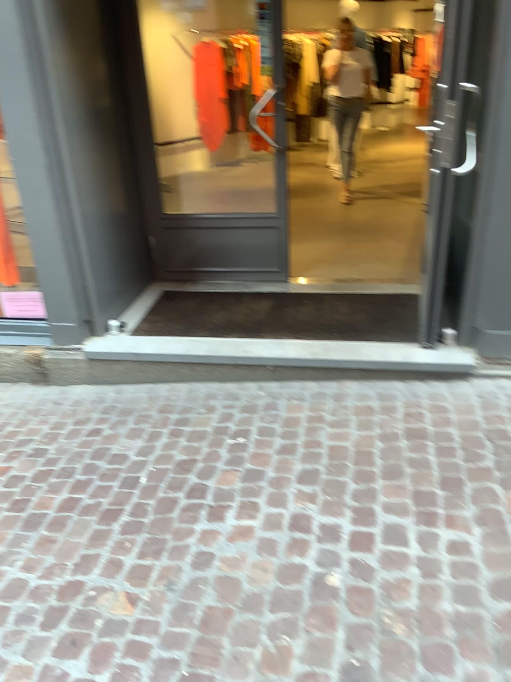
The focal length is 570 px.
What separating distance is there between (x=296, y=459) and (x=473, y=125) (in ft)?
5.45

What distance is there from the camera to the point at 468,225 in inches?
102

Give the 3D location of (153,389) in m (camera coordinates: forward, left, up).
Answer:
(3.06, 0.55, -0.26)

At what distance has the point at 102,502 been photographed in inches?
91.4

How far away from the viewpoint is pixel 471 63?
9.00 ft

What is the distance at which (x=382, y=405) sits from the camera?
270 centimetres

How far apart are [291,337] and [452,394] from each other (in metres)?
0.86

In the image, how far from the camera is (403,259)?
4.08 m

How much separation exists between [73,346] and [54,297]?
0.95ft

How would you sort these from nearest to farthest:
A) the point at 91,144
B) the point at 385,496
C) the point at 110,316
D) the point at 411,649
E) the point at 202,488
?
the point at 411,649 < the point at 385,496 < the point at 202,488 < the point at 91,144 < the point at 110,316

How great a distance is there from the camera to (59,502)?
2353 millimetres

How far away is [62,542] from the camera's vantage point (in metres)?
2.15

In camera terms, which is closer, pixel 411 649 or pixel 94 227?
pixel 411 649

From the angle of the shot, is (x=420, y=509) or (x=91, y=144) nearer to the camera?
(x=420, y=509)

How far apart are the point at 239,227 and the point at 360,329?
3.86 feet

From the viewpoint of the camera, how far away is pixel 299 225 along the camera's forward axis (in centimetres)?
494

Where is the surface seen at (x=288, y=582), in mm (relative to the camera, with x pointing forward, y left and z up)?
(1863, -107, -786)

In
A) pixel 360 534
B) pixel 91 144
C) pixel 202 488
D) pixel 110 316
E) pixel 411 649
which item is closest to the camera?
pixel 411 649

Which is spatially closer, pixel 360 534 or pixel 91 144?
pixel 360 534

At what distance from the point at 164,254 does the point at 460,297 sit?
2045mm

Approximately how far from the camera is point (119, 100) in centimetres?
351

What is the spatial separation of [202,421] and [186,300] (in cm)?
110

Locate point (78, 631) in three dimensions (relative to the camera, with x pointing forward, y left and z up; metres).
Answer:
(1.80, 0.56, -0.91)
